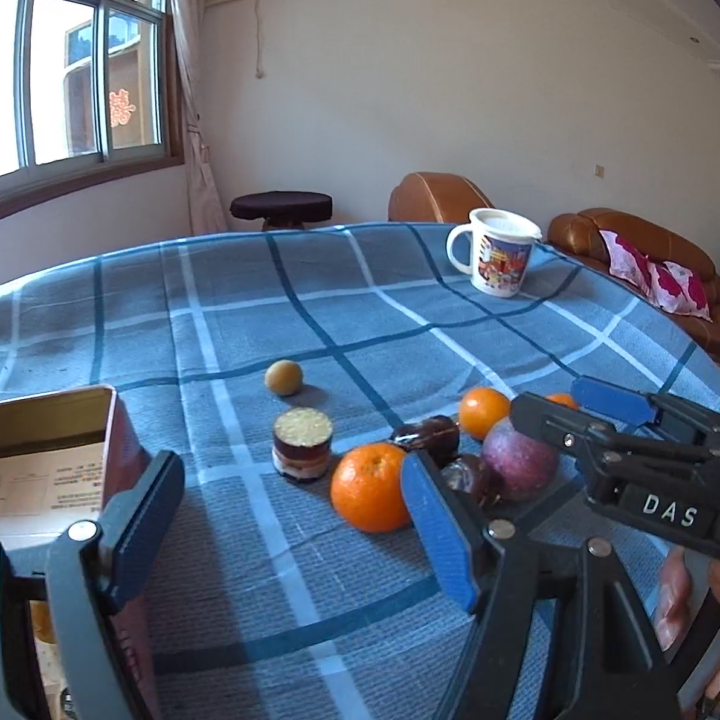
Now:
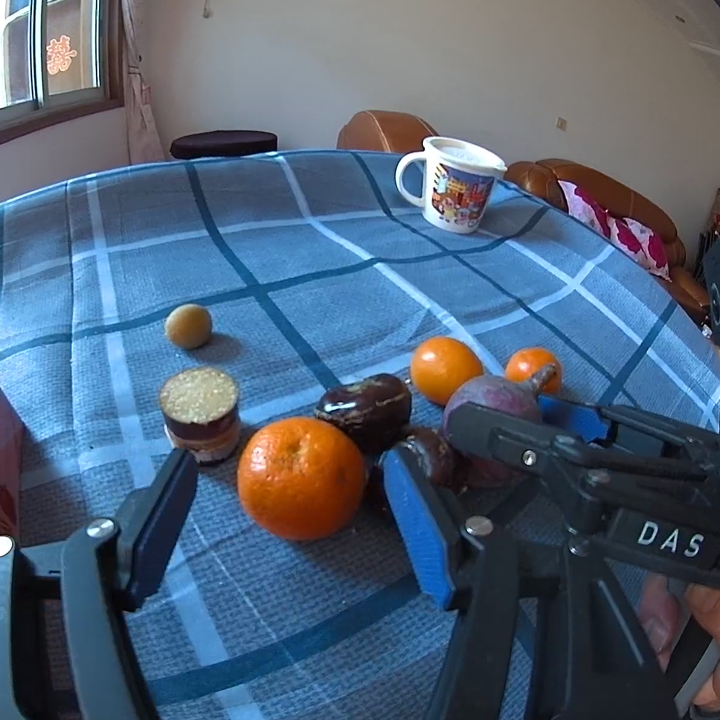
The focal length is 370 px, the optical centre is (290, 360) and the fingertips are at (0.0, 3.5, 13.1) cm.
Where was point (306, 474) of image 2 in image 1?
[383, 482]
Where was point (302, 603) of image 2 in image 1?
[377, 581]
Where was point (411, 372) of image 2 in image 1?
[459, 416]
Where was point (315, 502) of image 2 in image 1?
[389, 504]
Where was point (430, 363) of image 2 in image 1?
[474, 408]
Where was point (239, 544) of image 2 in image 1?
[330, 537]
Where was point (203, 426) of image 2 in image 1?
[309, 448]
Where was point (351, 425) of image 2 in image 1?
[415, 449]
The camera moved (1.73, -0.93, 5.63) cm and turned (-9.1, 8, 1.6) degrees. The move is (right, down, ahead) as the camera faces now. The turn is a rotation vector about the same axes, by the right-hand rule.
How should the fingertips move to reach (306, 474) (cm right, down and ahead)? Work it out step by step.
Same point in image 1: (383, 482)
Lens distortion: too large to triangulate
Depth by eye ≈ 11.9 cm
Right of the camera = (x − centre x) × depth / focal length = (306 − 290) × 11.9 / 370 = 0.5 cm
Down from the camera = (y − centre y) × depth / focal length = (474 − 360) × 11.9 / 370 = 3.7 cm
Offset = (right, down, depth) − fingertips = (0.5, 3.7, 11.9) − (0.0, 3.5, 13.1) = (0.5, 0.2, -1.2) cm
Is that point where the fingertips would close? yes
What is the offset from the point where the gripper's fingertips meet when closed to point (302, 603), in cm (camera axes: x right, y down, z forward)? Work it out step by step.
Same point in image 1: (377, 581)
Lens distortion: large, but it has little effect on this depth
Without the rotation = (377, 581) rotated by (9.1, -8, -1.6) degrees = (324, 502)
Parallax in y = 502 − 603 = -101 px
Pixels from centre = 502 − 360 = 142 px
Depth = (focal length × move down − pixels from centre × move ahead) / parallax = (370 × (-0.93) − 142 × 5.63) / (-101) = (-344.1 − 799.46) / (-101) = -1143.56 / (-101) = 11.3 cm
Right of the camera ≈ 0.4 cm
Down from the camera ≈ 8.8 cm
Offset = (right, down, depth) − fingertips = (0.4, 8.8, 11.3) − (0.0, 3.5, 13.1) = (0.4, 5.3, -1.8) cm
Is that point where the fingertips would close? no
